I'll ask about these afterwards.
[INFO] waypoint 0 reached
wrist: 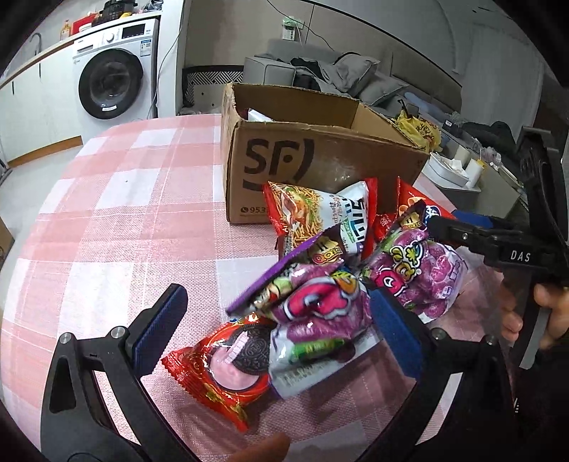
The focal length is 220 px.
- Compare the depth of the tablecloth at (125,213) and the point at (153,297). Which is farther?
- The tablecloth at (125,213)
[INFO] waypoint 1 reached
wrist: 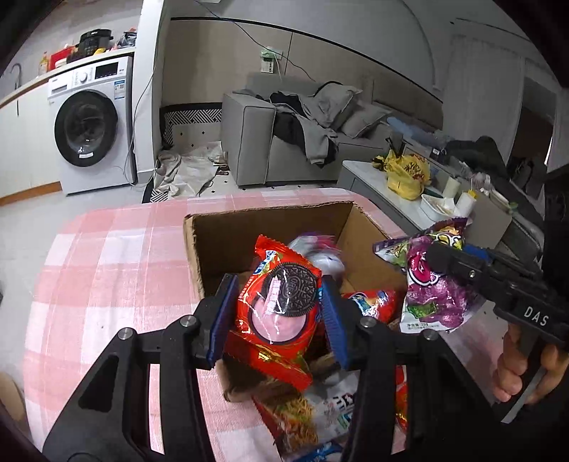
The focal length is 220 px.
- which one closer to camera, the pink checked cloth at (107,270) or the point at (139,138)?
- The pink checked cloth at (107,270)
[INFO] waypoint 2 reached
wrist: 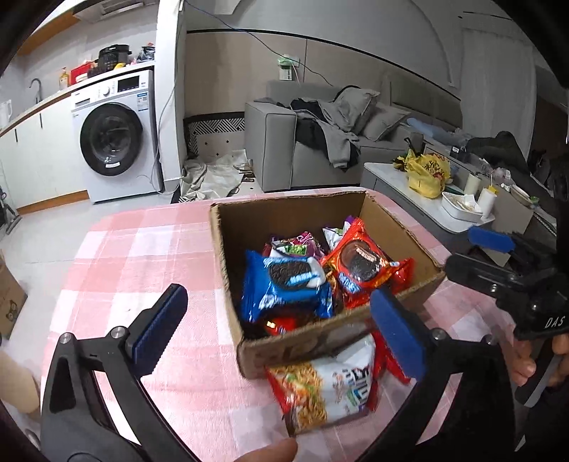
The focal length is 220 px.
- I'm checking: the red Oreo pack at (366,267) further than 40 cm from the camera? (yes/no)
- No
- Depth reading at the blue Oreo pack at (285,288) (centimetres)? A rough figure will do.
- 21 cm
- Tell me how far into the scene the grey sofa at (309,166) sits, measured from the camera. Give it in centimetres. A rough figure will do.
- 152 cm
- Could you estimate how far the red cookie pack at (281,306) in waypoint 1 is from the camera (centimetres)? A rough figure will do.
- 11 cm
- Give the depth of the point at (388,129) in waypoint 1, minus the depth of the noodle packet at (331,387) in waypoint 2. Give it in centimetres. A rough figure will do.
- 202 cm
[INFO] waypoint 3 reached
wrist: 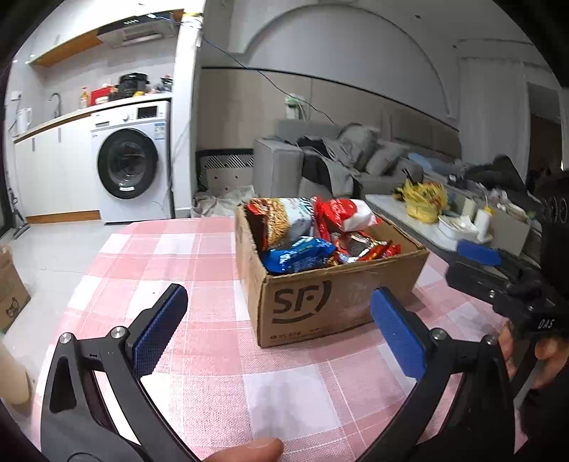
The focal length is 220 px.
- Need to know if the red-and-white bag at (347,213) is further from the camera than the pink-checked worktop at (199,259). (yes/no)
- No
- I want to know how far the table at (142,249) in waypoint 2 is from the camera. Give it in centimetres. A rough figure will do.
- 38 cm
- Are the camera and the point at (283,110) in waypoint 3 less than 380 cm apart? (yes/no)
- Yes
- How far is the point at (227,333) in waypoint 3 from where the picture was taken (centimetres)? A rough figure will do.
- 28 cm
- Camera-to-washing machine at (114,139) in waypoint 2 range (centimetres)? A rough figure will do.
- 134 cm
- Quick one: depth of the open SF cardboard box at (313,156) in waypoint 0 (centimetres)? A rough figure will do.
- 21 cm
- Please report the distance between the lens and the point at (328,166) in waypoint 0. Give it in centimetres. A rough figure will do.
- 22 cm
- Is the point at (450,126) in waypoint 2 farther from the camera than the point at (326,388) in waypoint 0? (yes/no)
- Yes
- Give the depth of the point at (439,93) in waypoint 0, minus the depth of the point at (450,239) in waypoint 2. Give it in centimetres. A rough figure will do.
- 203 cm
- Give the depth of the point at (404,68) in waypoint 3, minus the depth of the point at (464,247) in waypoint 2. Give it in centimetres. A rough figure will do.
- 186 cm
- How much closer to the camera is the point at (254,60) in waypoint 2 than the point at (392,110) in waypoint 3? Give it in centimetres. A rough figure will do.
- 90 cm
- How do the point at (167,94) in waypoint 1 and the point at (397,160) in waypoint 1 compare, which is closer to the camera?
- The point at (397,160) in waypoint 1
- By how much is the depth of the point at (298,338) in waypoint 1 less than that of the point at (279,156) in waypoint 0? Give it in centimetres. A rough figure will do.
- 10 cm
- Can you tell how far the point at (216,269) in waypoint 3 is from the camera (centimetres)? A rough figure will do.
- 41 cm
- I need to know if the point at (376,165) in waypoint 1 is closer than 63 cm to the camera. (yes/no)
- No
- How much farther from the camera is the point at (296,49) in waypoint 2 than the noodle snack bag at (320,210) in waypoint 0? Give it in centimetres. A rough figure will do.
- 181 cm
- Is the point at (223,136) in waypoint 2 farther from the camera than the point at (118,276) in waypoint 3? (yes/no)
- Yes
